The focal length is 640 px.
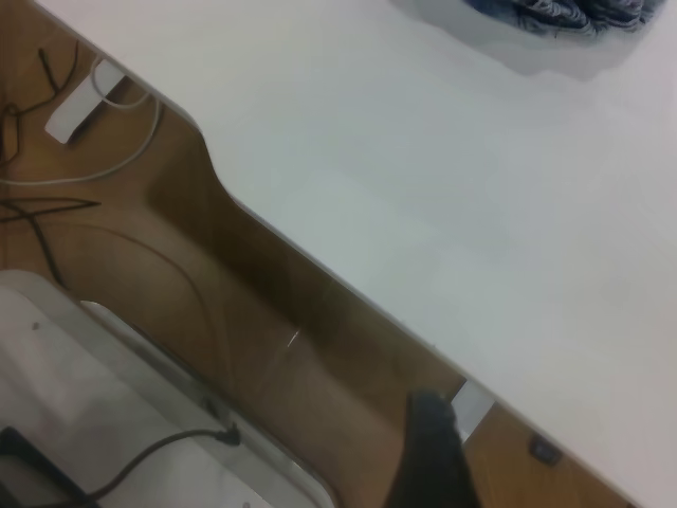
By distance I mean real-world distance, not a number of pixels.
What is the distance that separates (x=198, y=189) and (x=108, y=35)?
0.93 m

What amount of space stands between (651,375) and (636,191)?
4.27 inches

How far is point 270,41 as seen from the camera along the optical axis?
0.43 meters

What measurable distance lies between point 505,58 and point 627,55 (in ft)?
0.25

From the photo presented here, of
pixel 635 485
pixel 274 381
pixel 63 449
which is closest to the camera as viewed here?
pixel 635 485

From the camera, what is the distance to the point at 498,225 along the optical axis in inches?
15.33

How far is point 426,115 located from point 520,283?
0.394ft

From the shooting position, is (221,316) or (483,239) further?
(221,316)

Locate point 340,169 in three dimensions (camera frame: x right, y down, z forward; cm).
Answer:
(0.5, -5.6, 40.3)

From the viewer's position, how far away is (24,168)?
141.3 cm

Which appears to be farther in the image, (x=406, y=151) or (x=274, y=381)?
(x=274, y=381)

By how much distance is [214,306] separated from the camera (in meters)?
1.29

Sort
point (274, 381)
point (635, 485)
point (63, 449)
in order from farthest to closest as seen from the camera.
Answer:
point (274, 381), point (63, 449), point (635, 485)

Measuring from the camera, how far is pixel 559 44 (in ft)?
1.35

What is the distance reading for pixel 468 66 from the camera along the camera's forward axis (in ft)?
1.36

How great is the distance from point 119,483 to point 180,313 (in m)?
0.67

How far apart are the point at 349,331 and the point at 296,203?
86.7 cm

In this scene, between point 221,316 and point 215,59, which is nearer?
point 215,59

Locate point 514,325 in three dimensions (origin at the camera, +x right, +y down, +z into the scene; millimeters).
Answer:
(106, 38, 376)

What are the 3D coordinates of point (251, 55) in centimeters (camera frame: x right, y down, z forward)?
(-5.4, -13.5, 42.7)

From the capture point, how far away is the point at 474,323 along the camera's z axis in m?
0.38

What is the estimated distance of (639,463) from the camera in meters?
0.35

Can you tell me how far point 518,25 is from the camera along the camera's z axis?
416 mm
